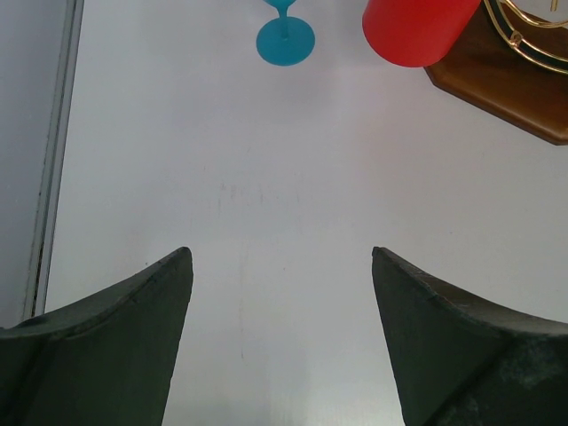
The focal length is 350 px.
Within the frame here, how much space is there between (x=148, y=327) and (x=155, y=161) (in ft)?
1.137

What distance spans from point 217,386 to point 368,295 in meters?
0.177

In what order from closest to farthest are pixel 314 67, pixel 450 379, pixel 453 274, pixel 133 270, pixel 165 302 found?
pixel 450 379 < pixel 165 302 < pixel 453 274 < pixel 133 270 < pixel 314 67

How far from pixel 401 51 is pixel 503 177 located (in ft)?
0.627

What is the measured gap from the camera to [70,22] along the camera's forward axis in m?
0.496

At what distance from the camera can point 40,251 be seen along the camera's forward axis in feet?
1.360

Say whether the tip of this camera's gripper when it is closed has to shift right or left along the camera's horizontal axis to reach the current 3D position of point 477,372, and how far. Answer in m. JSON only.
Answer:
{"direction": "right", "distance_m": 0.040}

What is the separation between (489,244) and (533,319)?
320 mm

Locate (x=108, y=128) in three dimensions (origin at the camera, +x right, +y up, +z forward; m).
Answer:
(-0.223, 0.107, 0.430)

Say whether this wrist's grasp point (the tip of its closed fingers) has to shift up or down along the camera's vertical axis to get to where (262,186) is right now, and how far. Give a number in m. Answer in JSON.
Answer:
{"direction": "up", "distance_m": 0.049}

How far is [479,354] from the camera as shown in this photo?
68 mm

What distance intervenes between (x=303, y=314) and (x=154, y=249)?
0.588 ft

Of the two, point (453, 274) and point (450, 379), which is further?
point (453, 274)

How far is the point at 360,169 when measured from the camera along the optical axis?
0.387 meters

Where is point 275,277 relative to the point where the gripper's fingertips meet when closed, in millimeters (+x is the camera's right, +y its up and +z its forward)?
(-9, -49, 216)

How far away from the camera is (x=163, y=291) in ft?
0.371

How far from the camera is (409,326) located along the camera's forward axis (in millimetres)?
105

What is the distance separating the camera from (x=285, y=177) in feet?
1.287

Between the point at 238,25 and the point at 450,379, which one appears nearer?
the point at 450,379

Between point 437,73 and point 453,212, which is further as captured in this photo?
point 437,73

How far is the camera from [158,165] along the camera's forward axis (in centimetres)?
41.1

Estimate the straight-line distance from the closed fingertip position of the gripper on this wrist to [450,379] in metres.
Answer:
0.083

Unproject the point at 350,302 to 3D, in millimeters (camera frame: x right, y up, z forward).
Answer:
(65, -90, 352)

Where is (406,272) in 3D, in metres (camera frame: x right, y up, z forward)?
(0.039, -0.019, 0.111)

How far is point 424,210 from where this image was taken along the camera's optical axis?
0.368 metres

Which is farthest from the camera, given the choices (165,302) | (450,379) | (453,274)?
(453,274)

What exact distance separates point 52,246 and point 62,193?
6.4cm
